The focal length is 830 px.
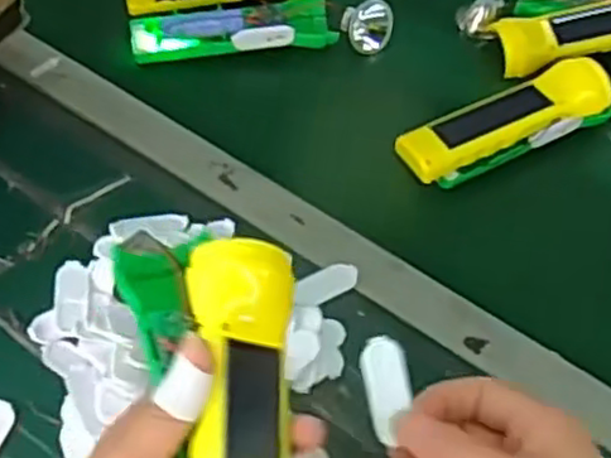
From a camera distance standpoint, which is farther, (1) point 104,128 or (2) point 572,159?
(2) point 572,159

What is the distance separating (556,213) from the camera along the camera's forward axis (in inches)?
27.04

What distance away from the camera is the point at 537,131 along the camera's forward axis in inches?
24.82

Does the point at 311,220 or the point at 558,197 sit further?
the point at 558,197

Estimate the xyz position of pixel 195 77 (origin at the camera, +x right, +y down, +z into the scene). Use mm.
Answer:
(-91, -125, 678)

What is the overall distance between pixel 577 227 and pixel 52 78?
0.434 meters

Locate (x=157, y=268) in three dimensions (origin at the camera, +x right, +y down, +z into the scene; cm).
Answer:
(-7.1, 1.9, 39.5)

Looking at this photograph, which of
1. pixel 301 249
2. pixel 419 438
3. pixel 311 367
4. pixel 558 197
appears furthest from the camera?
pixel 558 197

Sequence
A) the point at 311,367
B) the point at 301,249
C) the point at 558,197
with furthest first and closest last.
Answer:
the point at 558,197, the point at 301,249, the point at 311,367

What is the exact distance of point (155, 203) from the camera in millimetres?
567

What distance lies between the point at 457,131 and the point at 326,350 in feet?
0.677

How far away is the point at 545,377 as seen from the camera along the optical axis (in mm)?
533

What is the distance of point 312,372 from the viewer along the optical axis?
1.633 feet

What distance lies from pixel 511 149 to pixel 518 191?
7.1 cm

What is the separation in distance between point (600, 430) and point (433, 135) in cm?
22.8

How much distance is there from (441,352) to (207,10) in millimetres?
336

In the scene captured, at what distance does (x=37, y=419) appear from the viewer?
1.541ft

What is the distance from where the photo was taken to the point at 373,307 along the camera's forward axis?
21.58 inches

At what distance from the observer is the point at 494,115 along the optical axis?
63.1 centimetres

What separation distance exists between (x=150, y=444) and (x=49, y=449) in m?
0.141

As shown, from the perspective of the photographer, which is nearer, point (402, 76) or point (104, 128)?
point (104, 128)

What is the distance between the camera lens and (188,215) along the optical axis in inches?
22.12

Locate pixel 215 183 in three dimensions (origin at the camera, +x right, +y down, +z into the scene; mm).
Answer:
(-64, -32, 588)
